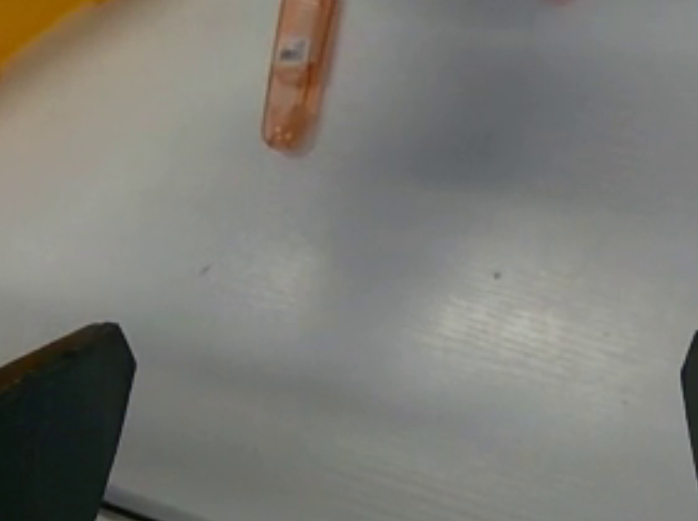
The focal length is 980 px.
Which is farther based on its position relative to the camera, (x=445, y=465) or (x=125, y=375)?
(x=445, y=465)

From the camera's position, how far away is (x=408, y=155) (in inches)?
17.41

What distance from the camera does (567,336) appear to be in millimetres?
392

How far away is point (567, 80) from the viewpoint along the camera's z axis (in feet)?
1.36

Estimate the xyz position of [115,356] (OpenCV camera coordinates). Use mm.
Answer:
(-35, 14, 153)

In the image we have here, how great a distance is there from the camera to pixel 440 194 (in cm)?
43.1

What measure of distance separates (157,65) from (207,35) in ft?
0.10

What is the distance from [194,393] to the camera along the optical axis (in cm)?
46.4

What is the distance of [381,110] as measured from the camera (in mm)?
453

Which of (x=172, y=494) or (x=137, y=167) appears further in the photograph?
(x=137, y=167)

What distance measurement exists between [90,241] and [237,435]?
135 mm

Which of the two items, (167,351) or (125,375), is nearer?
(125,375)

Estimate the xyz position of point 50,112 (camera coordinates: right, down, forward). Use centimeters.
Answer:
(-16.1, -8.1, 54.4)

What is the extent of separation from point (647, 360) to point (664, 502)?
5.4cm

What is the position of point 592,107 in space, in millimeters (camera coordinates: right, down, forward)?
(104, -65, 409)

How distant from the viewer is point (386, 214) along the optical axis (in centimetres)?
44.0

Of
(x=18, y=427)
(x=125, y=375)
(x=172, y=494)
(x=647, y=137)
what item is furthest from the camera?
(x=172, y=494)

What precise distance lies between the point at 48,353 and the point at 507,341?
0.956ft

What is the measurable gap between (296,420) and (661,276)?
17.1cm

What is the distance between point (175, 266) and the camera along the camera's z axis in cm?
48.5

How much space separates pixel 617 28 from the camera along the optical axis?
41.1 cm

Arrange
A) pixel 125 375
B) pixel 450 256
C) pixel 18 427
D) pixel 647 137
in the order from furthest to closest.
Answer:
1. pixel 450 256
2. pixel 647 137
3. pixel 125 375
4. pixel 18 427

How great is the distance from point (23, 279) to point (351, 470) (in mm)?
215
